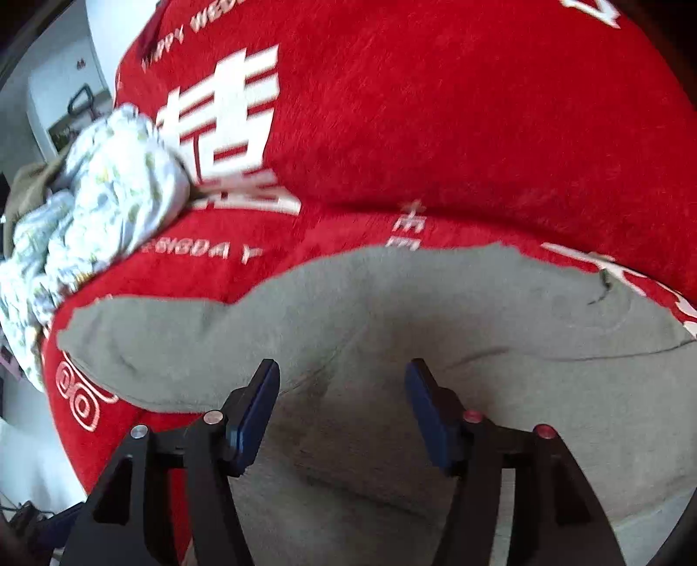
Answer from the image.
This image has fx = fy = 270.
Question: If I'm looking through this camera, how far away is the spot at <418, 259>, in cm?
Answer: 22.1 cm

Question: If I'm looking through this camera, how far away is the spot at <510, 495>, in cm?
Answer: 8.5 cm

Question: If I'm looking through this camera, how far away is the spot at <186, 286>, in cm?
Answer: 27.8 cm

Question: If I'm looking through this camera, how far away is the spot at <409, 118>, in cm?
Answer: 20.2 cm

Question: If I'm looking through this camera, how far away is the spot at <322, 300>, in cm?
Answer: 20.4 cm

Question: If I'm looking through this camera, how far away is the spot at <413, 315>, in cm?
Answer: 18.1 cm

